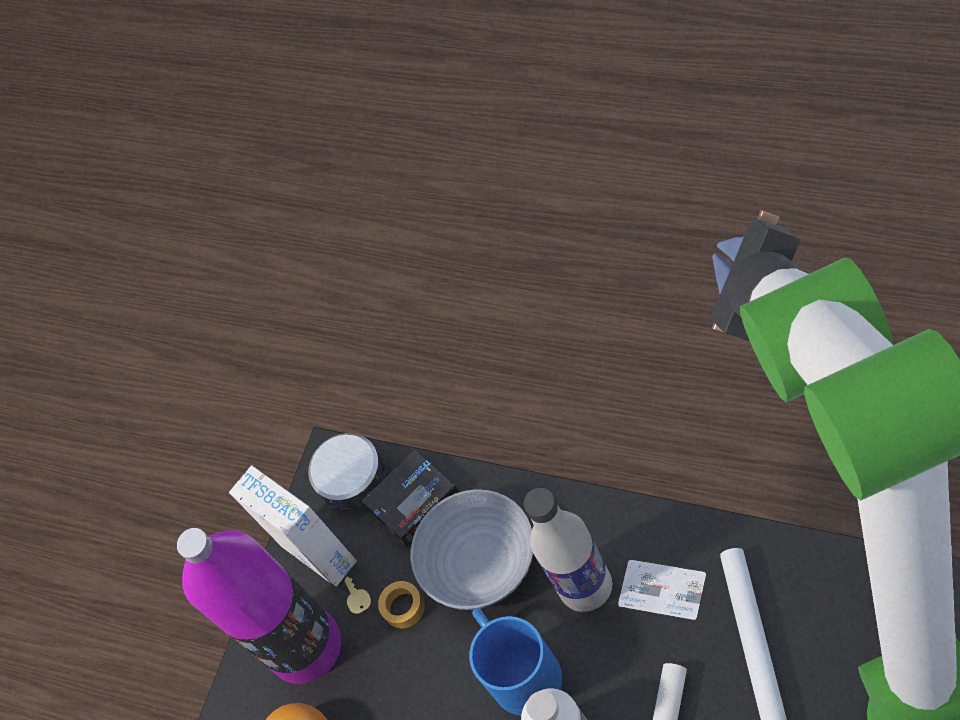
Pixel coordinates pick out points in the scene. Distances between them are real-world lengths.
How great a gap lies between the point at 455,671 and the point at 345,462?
280 millimetres

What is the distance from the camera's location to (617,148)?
3.112 meters

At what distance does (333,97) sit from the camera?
11.039 ft

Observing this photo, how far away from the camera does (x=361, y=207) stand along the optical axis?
10.512 ft

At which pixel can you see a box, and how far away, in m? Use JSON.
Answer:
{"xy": [293, 525], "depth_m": 1.648}

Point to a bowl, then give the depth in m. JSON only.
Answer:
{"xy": [472, 549], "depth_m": 1.756}

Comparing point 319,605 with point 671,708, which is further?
point 319,605

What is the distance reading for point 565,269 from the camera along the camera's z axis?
9.869 feet

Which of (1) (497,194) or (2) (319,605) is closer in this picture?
(2) (319,605)

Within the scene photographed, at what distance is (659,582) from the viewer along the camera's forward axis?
1.686m

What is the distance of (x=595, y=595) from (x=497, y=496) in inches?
6.34

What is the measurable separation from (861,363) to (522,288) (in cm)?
202.0

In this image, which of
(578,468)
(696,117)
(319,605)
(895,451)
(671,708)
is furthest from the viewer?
(696,117)

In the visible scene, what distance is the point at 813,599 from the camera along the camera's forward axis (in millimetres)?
1635

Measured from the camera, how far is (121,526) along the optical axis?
2.986m

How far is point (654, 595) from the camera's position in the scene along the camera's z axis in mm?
1680

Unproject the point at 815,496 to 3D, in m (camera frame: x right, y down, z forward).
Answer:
(0.570, 0.232, 2.664)

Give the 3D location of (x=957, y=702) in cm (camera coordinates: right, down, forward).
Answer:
(42.7, 30.6, 140.2)

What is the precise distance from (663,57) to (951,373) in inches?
90.92
